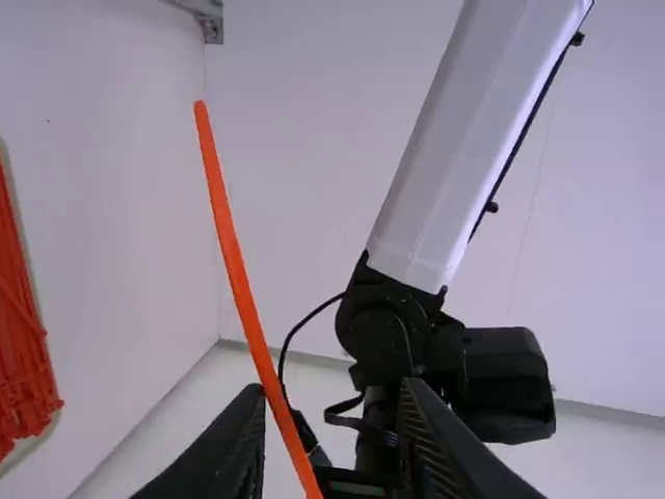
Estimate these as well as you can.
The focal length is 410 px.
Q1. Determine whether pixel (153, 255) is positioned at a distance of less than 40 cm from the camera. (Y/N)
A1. N

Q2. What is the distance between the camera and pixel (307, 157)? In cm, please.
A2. 76 cm

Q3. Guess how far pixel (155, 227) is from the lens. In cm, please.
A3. 67 cm

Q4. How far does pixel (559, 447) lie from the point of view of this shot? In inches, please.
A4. 29 in

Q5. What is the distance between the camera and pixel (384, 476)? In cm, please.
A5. 23 cm

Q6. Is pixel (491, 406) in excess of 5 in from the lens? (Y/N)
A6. Y

